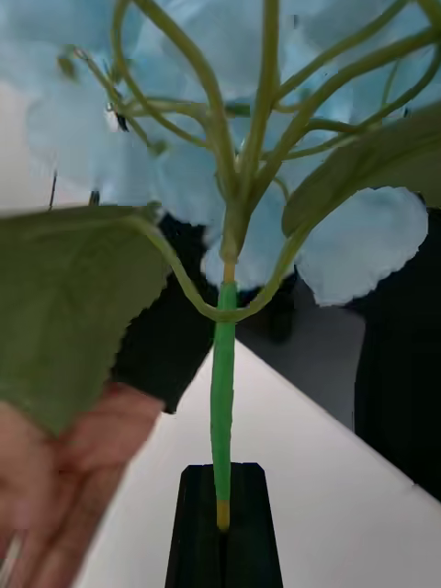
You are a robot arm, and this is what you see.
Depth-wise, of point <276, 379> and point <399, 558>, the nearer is point <399, 558>.
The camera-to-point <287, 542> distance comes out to 34.0 cm.
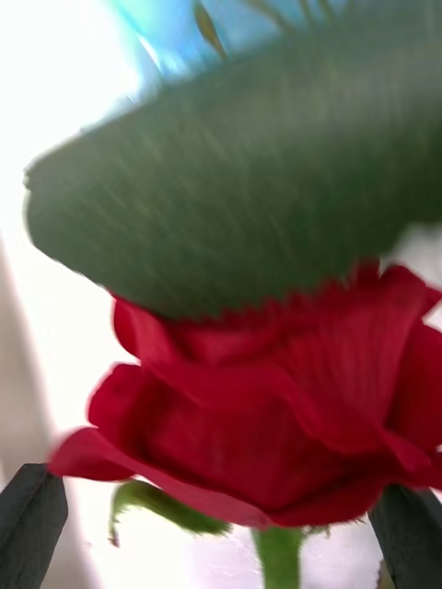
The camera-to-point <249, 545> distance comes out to 13.2 cm.
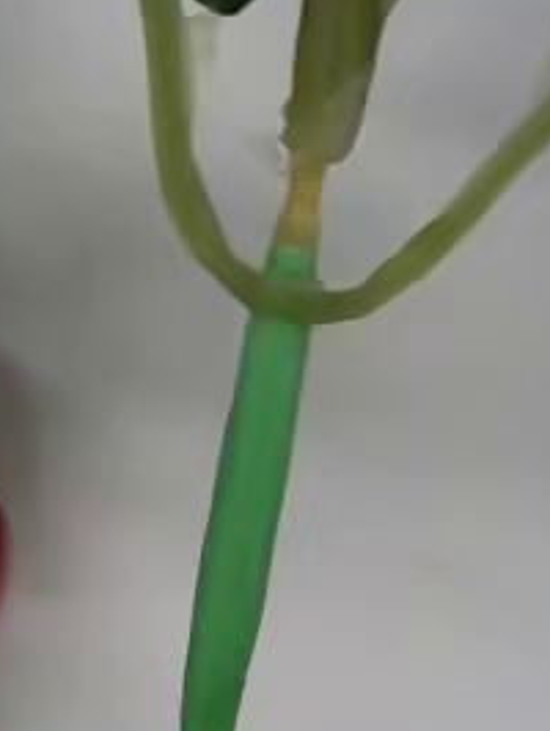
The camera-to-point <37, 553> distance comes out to 19.9 cm.
